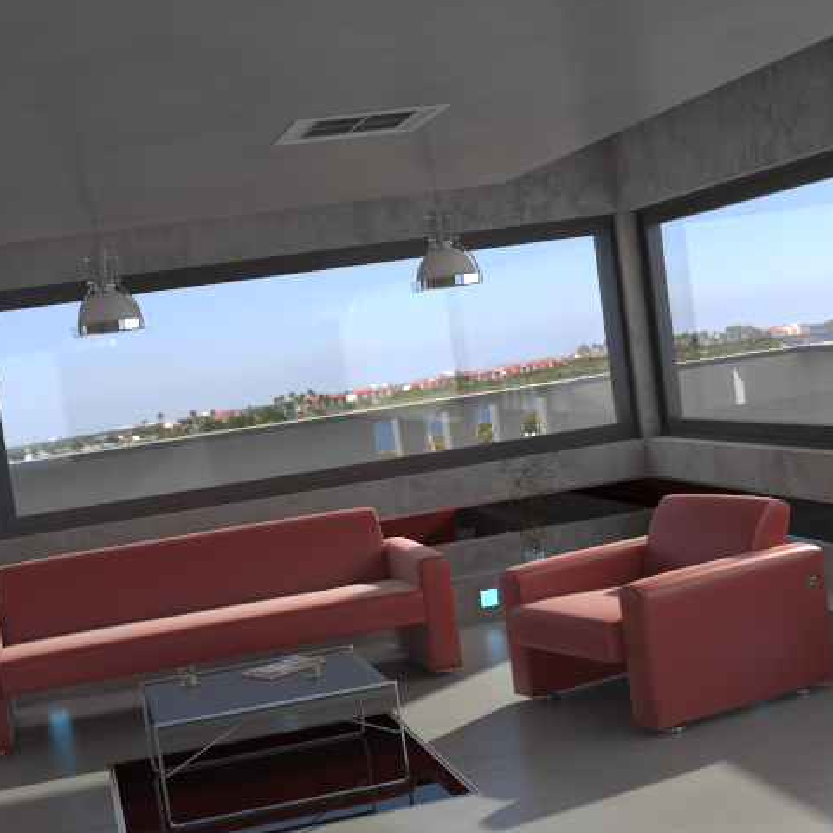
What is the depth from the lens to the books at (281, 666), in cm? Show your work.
Edge pixels: (242, 672), (322, 665)
Real span across the view ~ 36.5 cm
Apparent span = sqrt((322 - 242)**2 + (672 - 665)**2) = 80 px
Focal length ~ 1540 px
Distance = focal length * real span / apparent span = 1540 * 36.5 / 80 = 702.6 cm
